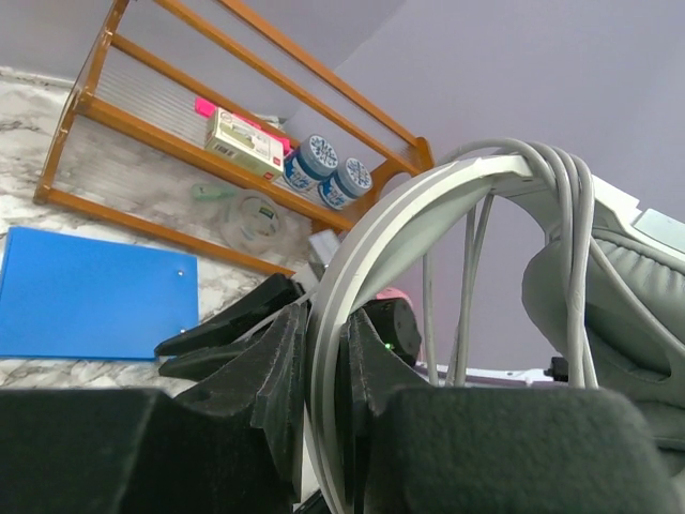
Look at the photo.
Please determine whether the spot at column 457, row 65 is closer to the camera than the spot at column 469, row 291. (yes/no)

No

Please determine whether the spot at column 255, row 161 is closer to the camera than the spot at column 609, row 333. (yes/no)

No

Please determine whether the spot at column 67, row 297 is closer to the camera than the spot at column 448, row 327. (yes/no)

Yes

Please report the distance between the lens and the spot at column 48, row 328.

The depth is 47.3 centimeters.

